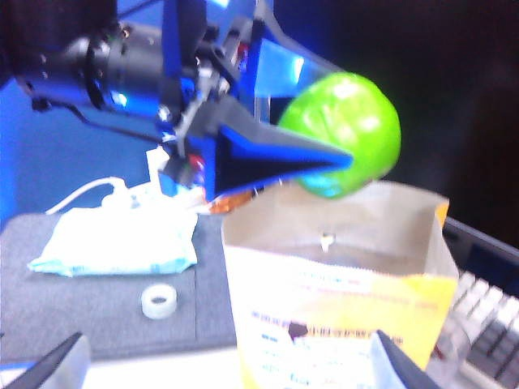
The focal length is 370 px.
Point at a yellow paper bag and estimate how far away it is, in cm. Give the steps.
Location: (340, 268)
Endpoints: (229, 290), (458, 282)
Apparent span = √((458 - 229)² + (290 - 282)²) = 229 px
Physical span ≈ 15.8 cm
Depth = focal length × physical span / apparent span = 370 × 15.8 / 229 = 25.5 cm
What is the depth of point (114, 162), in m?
0.74
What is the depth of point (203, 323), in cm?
50.0
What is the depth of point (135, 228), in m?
0.60
